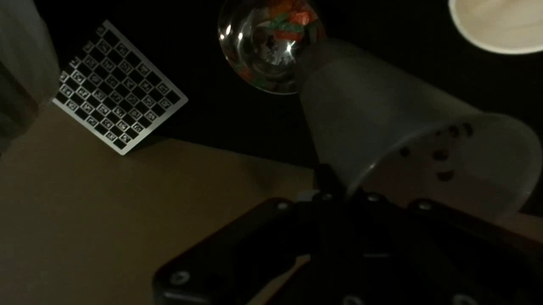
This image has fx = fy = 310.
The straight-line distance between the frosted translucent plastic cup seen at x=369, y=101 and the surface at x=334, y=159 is 1.3 inches.
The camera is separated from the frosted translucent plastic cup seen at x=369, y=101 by 6.0 inches.
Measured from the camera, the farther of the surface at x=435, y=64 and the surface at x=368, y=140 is the surface at x=435, y=64.
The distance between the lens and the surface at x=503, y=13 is 8.8 inches.
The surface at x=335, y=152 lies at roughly 6.0 inches from the camera.
